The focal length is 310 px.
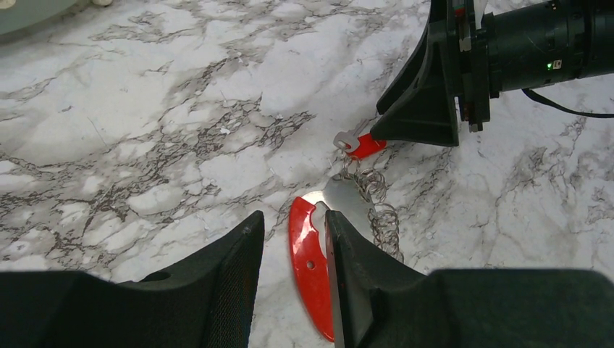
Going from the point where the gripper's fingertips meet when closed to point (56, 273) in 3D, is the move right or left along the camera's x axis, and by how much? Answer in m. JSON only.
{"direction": "left", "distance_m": 0.020}

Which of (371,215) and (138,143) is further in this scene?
(371,215)

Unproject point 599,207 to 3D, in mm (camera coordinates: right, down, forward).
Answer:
(353, 36, 379)

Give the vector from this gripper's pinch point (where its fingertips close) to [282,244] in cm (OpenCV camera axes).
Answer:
(-1.5, 3.6, 11.0)

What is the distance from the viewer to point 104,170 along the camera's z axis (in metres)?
0.245

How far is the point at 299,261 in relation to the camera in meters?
0.253

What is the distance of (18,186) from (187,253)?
0.423ft

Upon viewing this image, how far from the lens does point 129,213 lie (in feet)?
0.780

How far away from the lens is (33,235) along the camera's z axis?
215mm

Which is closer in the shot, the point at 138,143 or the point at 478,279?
the point at 478,279

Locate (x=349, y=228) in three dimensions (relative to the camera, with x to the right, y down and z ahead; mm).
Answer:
(15, 19, 115)

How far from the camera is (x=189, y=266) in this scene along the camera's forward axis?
81 mm

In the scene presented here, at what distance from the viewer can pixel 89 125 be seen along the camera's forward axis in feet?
0.838

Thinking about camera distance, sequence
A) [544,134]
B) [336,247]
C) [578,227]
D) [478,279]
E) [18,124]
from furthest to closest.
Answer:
1. [544,134]
2. [578,227]
3. [18,124]
4. [336,247]
5. [478,279]

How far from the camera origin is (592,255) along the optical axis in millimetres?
346

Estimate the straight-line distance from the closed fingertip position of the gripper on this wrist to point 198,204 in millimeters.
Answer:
134

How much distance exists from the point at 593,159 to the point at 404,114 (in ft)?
1.084

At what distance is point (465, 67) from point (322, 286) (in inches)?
7.74

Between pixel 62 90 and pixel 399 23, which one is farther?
pixel 399 23

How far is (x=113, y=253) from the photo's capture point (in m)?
0.224

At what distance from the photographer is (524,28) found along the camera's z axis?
20.9 centimetres

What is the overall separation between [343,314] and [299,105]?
259 millimetres

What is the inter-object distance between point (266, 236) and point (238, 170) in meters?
0.063

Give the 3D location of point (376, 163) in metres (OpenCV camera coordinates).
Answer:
(0.067, -0.015, 0.317)

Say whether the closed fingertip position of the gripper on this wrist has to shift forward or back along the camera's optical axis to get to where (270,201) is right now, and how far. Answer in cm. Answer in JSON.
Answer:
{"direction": "forward", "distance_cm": 12.2}

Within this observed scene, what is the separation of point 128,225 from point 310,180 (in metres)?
0.151

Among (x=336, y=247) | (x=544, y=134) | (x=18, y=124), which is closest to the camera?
(x=336, y=247)
